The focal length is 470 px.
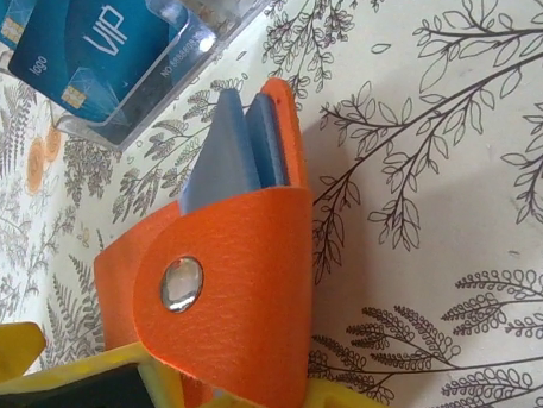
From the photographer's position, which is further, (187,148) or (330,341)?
(187,148)

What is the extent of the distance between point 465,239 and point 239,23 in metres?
0.107

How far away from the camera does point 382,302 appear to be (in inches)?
4.29

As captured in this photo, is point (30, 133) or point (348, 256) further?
point (30, 133)

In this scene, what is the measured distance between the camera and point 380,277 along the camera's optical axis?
110 millimetres

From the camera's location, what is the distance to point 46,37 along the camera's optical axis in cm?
18.2

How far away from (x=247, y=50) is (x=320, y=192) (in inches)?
2.39

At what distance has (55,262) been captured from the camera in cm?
28.9

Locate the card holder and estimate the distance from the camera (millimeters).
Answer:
(244, 292), 72 millimeters

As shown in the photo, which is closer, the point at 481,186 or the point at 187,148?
the point at 481,186

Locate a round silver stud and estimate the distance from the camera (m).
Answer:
[181,283], 0.078 m

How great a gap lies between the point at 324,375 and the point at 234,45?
11.2 centimetres

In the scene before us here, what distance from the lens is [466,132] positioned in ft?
0.320

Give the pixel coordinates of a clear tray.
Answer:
(202, 48)

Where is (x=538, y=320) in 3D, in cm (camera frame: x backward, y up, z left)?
(-8.3, -2.2, -5.0)

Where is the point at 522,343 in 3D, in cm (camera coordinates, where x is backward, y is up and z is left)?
(-8.5, -2.6, -4.7)

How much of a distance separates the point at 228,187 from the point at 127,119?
125 millimetres

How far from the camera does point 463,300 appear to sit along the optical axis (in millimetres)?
94

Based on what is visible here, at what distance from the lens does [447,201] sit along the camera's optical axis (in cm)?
9.9

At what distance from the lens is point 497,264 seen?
0.295ft
